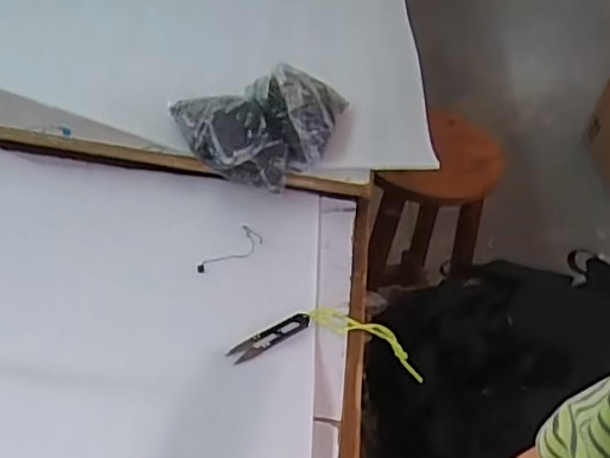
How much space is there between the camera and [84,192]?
0.833 metres

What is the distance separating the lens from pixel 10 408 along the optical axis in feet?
2.032

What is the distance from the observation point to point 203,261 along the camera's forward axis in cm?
78.8

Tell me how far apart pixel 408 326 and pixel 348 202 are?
0.240 m

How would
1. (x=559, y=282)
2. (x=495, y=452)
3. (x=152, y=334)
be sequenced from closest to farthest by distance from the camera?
(x=152, y=334), (x=495, y=452), (x=559, y=282)

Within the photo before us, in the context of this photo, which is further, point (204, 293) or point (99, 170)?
point (99, 170)

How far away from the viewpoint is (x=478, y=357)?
0.909 m

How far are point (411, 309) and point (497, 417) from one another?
0.226 meters

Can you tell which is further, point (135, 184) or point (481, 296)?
point (481, 296)

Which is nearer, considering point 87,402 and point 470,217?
point 87,402

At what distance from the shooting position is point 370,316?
1.017 metres

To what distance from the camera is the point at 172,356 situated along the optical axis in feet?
2.253

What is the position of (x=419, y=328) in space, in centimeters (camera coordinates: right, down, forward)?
(16.8, 14.6, 101.8)

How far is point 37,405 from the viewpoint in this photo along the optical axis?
2.043 feet

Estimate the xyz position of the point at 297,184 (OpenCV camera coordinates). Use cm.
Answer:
(-1.0, -5.7, 88.0)

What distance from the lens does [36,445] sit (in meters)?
0.599

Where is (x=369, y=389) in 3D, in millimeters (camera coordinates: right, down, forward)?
(82, 205, 879)

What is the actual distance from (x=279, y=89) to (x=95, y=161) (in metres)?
0.259

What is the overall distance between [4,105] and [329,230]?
438 mm

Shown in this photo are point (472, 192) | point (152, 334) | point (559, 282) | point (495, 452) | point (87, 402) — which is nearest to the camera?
point (87, 402)

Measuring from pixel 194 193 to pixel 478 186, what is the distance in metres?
0.621

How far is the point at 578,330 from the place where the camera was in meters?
0.932

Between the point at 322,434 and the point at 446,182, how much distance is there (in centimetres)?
60.7
